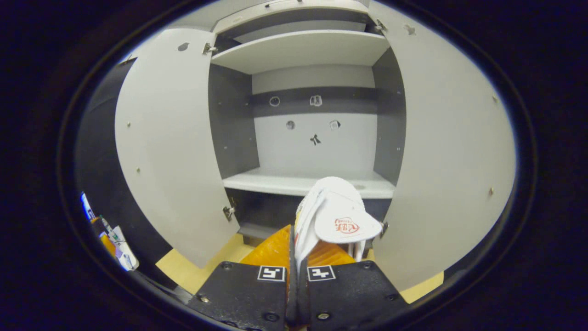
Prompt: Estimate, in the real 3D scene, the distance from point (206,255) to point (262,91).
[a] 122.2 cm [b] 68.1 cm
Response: b

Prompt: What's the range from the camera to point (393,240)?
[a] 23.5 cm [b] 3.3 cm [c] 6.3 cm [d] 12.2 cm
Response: a

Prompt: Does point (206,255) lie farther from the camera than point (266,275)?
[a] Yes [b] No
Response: a

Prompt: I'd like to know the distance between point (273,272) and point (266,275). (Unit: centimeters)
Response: 0.4 cm.

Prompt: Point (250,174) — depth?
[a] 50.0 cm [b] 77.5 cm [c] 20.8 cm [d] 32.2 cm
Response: a

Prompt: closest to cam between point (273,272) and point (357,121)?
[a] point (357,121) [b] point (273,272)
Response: b

